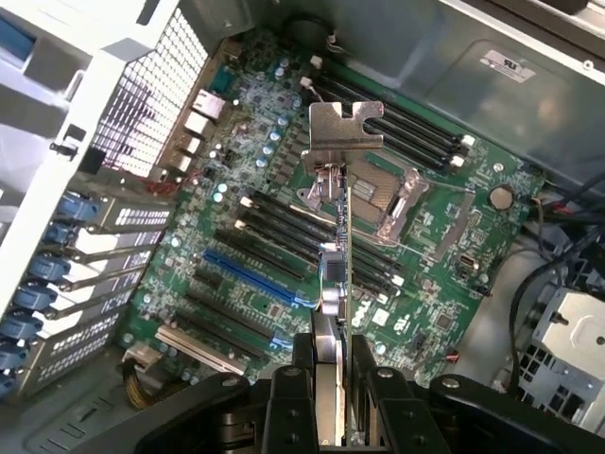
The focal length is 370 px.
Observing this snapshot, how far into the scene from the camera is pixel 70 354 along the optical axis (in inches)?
10.85

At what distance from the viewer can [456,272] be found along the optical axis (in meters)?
0.332

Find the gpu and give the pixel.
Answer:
(346, 133)

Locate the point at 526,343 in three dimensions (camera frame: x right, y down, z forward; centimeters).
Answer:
(20.6, 10.3, 33.8)

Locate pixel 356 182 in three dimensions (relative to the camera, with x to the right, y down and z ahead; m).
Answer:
(0.049, -0.044, 0.333)

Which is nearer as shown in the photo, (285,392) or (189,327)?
(285,392)

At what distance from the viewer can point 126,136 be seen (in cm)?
24.2

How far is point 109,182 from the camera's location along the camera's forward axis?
24.9 centimetres

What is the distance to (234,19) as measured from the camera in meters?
0.262

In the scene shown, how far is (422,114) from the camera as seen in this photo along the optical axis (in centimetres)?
33.0

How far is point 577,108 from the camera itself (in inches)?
8.84

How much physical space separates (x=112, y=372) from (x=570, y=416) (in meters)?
0.358

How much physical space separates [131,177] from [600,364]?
13.98 inches

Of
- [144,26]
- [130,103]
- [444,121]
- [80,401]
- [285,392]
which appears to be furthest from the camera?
[444,121]

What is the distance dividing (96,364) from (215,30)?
0.942 feet

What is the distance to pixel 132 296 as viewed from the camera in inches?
13.46

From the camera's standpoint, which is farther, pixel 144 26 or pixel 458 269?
pixel 458 269

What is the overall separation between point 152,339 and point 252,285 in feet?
0.351
